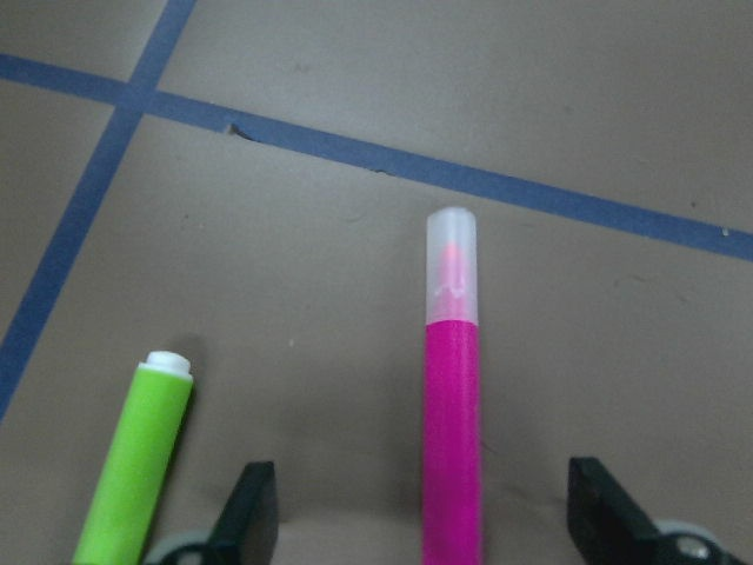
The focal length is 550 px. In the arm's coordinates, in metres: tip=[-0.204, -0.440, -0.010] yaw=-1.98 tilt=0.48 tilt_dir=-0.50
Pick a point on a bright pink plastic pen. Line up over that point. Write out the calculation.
Bright pink plastic pen: pixel (451, 387)
Going straight down, the gripper lands at: (419, 479)
Offset right in the picture ≈ 0.008 m
Offset up in the picture ≈ 0.023 m
Picture right, in the arm's axes = (cos(yaw), sin(yaw)) = (cos(-1.98), sin(-1.98)) = (-0.398, -0.917)
Picture up, in the arm's axes = (-sin(yaw), cos(yaw)) = (0.917, -0.398)
Move = offset right * picture right + offset up * picture up = 0.008 * (-0.398, -0.917) + 0.023 * (0.917, -0.398) = (0.018, -0.016) m
Target = tip + move = (-0.204, -0.440) + (0.018, -0.016) = (-0.186, -0.456) m
Length of the move = sqrt(0.018^2 + (-0.016)^2) = 0.024 m
Lined up before the move (within 0.02 m)? 0.024 >= 0.02, so no
